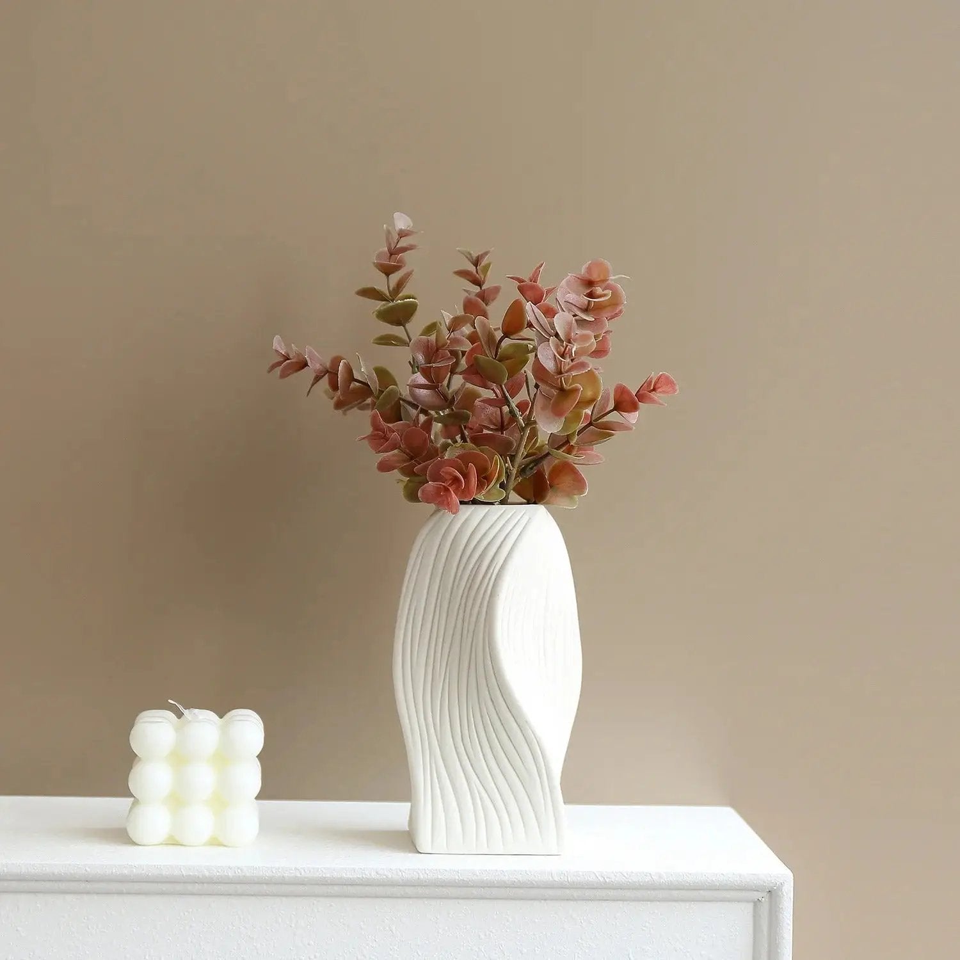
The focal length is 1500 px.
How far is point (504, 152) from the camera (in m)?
1.12
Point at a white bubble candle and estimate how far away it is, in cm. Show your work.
Pixel: (194, 779)
Edge pixels: (169, 842), (230, 712)
Size in the image = sqrt((230 - 169)^2 + (842 - 712)^2) = 144 px
Physical size ≈ 9.1 cm
Distance = focal length * physical size / size in the image = 1500 * 9.1 / 144 = 94.8 cm
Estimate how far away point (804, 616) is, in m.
1.10
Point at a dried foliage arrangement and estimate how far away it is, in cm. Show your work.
Pixel: (486, 383)
Edge pixels: (270, 368), (676, 392)
Size in the image = sqrt((676 - 270)^2 + (392 - 368)^2) = 407 px
Physical size ≈ 26.2 cm
Distance = focal length * physical size / size in the image = 1500 * 26.2 / 407 = 96.6 cm
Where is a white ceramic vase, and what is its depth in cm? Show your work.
Pixel: (489, 680)
Edge pixels: (486, 852), (491, 507)
Size in the image = sqrt((491 - 486)^2 + (852 - 507)^2) = 345 px
Physical size ≈ 21.7 cm
Distance = focal length * physical size / size in the image = 1500 * 21.7 / 345 = 94.3 cm
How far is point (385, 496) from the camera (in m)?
1.11
